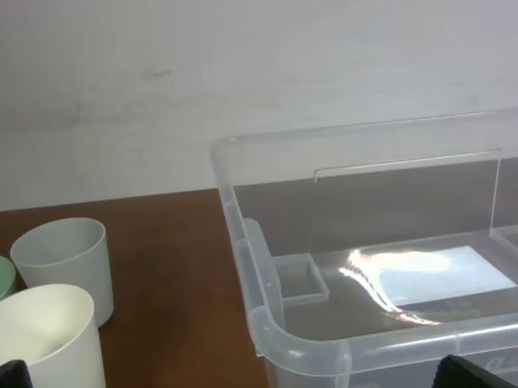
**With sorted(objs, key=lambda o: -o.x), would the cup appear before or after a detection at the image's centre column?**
after

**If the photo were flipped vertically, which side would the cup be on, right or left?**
left

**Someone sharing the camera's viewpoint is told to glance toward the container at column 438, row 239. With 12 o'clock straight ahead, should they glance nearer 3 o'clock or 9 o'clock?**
3 o'clock

